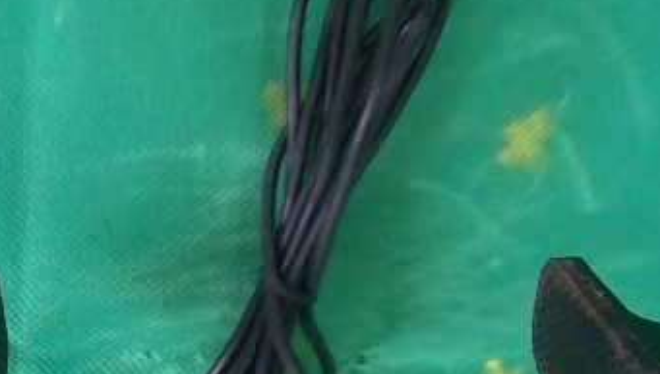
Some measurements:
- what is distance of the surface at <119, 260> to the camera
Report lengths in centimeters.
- 17.3 cm
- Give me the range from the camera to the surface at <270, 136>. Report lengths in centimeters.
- 18.1 cm
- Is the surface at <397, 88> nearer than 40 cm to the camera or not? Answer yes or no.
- Yes
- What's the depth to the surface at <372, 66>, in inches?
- 6.9 in
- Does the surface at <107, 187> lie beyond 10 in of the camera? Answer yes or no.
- No
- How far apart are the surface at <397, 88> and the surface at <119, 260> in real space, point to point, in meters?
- 0.068 m
